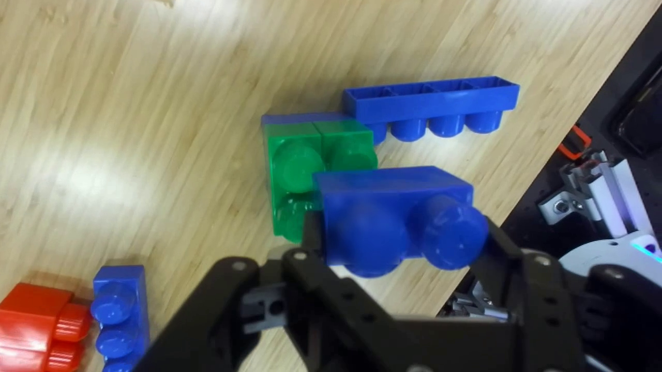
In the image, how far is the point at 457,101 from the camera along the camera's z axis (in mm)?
272

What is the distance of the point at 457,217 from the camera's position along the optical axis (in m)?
0.14

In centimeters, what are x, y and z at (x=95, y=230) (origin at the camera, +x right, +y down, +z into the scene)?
(-17.8, 3.2, 28.7)

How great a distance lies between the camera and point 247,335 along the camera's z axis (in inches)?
4.51

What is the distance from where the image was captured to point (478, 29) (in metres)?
0.29

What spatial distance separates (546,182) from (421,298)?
206 mm

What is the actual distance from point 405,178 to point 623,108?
412 mm

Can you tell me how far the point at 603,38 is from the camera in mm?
317

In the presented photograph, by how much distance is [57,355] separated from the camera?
11.20 inches

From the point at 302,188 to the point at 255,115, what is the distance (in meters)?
0.10

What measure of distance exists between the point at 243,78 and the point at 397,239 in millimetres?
182

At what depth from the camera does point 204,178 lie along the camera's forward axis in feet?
0.95

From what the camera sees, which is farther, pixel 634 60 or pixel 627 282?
pixel 634 60

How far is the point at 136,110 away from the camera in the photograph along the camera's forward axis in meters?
0.26

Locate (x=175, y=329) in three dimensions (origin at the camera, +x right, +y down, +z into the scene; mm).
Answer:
(-36, 33, 87)

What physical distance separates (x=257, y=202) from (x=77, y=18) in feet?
0.55

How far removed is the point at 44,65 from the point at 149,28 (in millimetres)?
70

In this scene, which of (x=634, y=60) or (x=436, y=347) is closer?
(x=436, y=347)

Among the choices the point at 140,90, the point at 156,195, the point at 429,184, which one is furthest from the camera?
the point at 156,195

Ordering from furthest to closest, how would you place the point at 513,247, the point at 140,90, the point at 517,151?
the point at 517,151 → the point at 140,90 → the point at 513,247

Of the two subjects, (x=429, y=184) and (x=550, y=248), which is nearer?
(x=429, y=184)

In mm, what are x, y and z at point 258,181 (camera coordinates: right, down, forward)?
(-57, -5, 300)

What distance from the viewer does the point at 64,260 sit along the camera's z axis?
290mm
